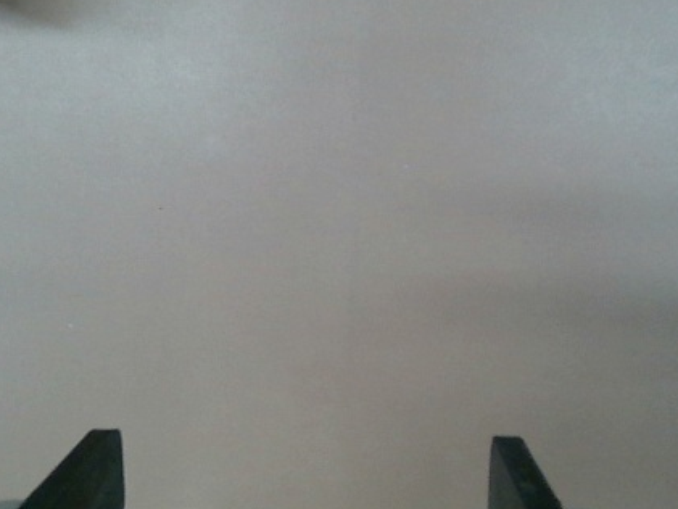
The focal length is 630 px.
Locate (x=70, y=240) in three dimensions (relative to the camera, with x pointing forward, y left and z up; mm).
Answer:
(625, 269, 14)

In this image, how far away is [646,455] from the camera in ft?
2.176

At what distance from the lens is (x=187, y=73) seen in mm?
588

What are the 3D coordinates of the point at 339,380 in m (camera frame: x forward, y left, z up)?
(0.652, 0.000, -0.131)

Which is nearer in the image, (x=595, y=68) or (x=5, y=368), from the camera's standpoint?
(x=595, y=68)

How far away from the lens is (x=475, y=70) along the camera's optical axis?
58.3cm

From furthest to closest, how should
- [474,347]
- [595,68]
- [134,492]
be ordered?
[134,492]
[474,347]
[595,68]

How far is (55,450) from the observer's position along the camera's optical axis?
0.674m

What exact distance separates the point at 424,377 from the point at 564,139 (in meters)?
0.276

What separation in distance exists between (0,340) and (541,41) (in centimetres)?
61.8

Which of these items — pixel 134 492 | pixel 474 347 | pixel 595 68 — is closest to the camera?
pixel 595 68

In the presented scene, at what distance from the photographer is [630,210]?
0.608 meters

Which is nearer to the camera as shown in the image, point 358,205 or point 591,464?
point 358,205

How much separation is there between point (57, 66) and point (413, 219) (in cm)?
37.2

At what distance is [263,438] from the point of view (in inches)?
26.25

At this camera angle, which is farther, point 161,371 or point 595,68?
point 161,371

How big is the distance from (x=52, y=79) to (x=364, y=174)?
1.026 feet

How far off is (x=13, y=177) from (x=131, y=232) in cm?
12.6

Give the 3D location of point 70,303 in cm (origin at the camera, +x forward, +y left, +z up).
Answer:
(63.9, 27.4, -5.0)

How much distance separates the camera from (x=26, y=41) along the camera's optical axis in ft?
1.918

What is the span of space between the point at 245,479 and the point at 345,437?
118mm

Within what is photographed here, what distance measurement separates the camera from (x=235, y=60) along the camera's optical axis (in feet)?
1.920

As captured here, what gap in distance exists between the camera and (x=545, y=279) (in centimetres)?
62.5
